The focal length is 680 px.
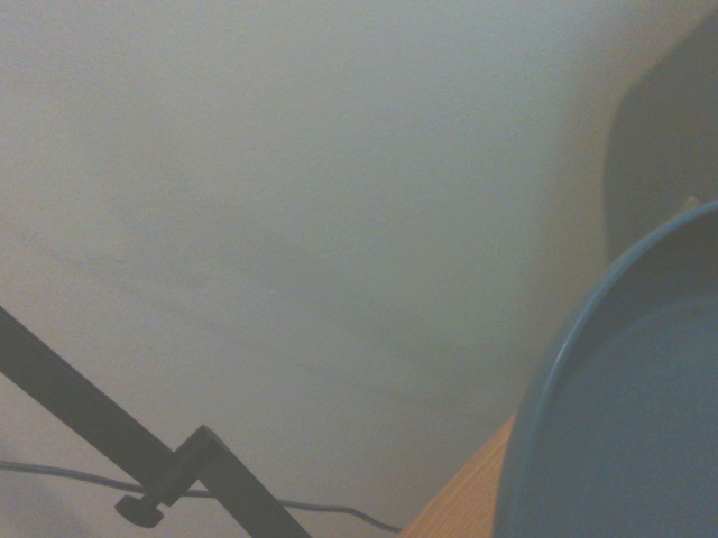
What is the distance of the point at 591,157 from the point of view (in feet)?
2.45

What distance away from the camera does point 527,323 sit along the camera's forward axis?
78.1 centimetres

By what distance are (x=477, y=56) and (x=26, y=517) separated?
564 mm

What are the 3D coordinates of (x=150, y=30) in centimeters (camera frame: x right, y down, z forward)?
(-15.1, -18.2, 50.5)

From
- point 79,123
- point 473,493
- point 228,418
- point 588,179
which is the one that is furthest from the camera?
point 588,179

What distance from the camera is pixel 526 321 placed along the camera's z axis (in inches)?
30.64

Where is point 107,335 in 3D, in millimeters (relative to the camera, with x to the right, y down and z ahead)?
(-203, 48, 557)

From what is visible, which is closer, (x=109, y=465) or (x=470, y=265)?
(x=109, y=465)

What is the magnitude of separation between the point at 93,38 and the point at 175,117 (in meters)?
0.08

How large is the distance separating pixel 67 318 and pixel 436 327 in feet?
1.18

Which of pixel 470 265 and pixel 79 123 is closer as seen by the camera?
pixel 79 123

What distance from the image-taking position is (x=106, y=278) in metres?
0.54

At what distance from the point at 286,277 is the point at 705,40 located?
552mm

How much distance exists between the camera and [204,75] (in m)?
0.53

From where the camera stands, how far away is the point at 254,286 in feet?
1.98

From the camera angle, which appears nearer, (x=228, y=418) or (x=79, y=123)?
(x=79, y=123)

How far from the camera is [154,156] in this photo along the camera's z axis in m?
0.53

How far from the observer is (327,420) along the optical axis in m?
0.69

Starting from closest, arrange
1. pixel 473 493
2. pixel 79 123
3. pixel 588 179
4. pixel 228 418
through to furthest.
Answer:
1. pixel 473 493
2. pixel 79 123
3. pixel 228 418
4. pixel 588 179

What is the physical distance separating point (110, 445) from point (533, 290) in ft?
1.66

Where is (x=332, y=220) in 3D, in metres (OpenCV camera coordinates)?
(-0.021, -0.052, 0.619)

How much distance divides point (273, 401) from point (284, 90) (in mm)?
288

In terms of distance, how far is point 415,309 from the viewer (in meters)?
0.70
